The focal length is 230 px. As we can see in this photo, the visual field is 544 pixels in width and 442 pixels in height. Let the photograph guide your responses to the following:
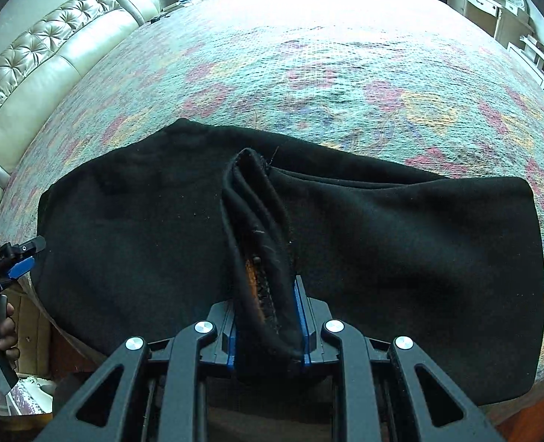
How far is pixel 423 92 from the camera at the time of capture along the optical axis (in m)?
0.239

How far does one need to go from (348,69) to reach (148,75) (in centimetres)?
48.2

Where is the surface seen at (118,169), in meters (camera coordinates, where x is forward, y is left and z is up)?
(0.221, 0.181, 0.063)

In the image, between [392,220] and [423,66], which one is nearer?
[392,220]

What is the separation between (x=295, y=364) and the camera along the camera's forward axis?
2.78 inches

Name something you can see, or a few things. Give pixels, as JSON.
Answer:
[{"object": "pants", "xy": [258, 223]}, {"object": "tufted cream headboard", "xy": [35, 67]}]

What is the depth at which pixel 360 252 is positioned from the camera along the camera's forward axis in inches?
5.62

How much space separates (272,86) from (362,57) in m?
0.179

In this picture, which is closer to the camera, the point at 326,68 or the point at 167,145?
the point at 167,145

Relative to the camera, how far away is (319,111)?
0.246 m

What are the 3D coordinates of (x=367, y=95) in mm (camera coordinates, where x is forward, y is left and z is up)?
(247, -123, 164)

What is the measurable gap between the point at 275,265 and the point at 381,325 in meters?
0.087

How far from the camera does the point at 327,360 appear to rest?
66 millimetres

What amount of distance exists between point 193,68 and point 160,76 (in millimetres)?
102

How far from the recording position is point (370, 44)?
1.041 feet

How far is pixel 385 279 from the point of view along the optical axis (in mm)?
134

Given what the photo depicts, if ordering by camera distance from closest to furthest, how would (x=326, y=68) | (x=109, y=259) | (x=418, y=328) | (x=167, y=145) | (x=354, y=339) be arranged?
(x=354, y=339), (x=418, y=328), (x=109, y=259), (x=167, y=145), (x=326, y=68)

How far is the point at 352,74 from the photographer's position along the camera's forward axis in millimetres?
274
